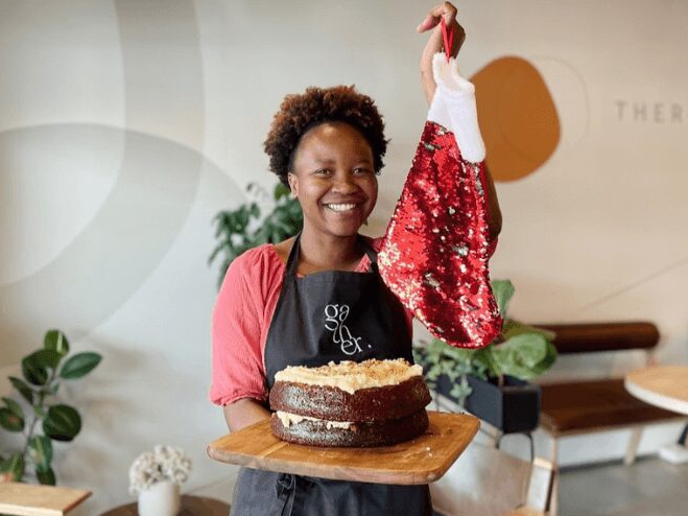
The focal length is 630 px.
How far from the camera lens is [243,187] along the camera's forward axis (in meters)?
3.26

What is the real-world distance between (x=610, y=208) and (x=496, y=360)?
1970 mm

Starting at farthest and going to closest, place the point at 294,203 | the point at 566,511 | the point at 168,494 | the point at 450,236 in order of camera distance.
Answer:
the point at 566,511 → the point at 294,203 → the point at 168,494 → the point at 450,236

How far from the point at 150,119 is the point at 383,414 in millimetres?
2323

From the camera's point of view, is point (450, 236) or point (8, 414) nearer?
point (450, 236)

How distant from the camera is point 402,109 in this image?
356cm

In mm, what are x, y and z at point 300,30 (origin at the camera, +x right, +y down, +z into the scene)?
(-230, -1189, 3313)

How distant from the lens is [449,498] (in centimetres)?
218

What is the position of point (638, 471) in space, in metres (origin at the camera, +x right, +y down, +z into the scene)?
(1.98, 1.44, 4.26)

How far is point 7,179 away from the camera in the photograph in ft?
9.39

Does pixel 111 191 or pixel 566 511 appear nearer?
pixel 111 191

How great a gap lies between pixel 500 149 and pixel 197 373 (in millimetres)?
2204

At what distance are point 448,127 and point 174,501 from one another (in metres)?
1.94

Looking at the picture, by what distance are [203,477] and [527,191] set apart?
8.32ft

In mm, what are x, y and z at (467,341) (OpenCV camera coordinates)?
(262, 177, 1346)

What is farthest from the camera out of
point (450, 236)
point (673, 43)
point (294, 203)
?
point (673, 43)

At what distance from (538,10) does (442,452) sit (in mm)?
3533

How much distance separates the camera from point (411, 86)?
3.58 meters

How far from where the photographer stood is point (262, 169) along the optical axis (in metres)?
3.29

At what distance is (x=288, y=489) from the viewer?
1.29 m

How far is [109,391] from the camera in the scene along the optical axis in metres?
3.08

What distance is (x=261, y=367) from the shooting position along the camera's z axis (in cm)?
137

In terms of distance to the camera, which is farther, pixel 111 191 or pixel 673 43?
pixel 673 43
